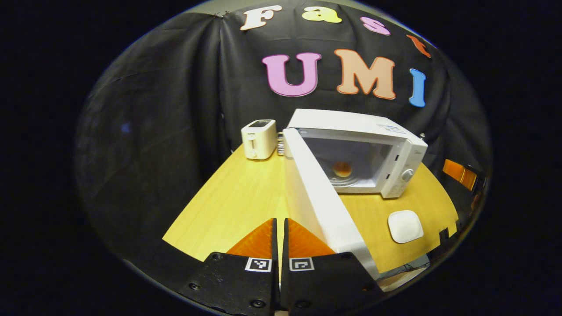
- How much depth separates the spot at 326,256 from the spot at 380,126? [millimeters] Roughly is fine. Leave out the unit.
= 272
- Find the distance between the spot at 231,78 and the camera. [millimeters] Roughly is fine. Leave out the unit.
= 706
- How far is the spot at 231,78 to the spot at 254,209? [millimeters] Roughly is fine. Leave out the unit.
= 850
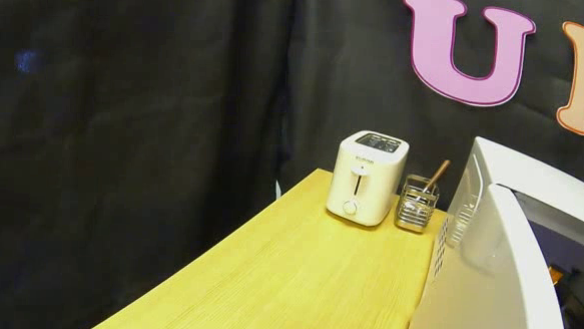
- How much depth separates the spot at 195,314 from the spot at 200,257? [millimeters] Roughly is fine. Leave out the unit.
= 111
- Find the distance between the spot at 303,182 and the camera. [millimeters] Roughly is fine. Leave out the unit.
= 809
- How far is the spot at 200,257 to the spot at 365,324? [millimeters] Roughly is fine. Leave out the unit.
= 271
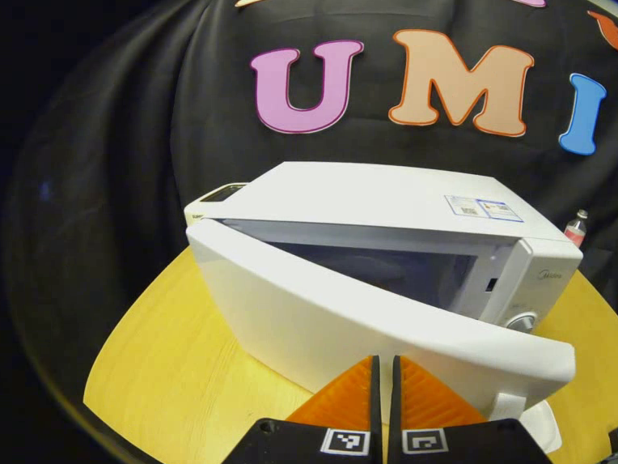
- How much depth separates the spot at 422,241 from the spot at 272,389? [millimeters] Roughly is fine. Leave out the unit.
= 100
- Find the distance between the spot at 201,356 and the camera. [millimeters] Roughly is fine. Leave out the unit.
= 374
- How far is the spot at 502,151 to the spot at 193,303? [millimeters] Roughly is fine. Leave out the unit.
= 825
